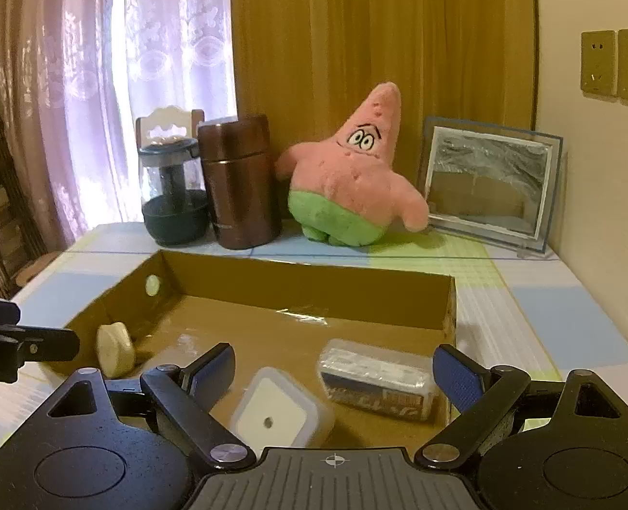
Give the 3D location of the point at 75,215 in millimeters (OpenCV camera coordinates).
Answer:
(-1282, -218, 1622)

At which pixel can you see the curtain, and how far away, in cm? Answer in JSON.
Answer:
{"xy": [359, 25], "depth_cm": 47.1}

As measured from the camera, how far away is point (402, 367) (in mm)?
229

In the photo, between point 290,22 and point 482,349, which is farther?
point 290,22

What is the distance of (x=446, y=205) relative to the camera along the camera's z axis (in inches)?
20.62

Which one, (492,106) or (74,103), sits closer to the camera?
(492,106)

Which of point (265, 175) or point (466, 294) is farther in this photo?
point (265, 175)

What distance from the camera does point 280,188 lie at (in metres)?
0.564

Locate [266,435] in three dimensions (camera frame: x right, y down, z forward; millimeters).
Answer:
(-32, 116, 212)

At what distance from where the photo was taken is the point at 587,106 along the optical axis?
0.344 metres

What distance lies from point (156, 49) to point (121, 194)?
680mm

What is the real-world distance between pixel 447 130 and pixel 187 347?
46.5 cm

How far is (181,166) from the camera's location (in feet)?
1.763

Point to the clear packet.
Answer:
[376,380]

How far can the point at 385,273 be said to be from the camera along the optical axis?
1.093 feet

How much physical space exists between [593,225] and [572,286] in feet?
0.282

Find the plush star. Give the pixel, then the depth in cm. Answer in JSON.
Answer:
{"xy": [350, 178], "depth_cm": 45.9}

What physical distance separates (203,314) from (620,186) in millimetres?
508

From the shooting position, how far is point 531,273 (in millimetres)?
418

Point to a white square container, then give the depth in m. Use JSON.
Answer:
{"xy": [278, 413], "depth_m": 0.215}

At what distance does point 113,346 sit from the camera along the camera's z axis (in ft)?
0.963
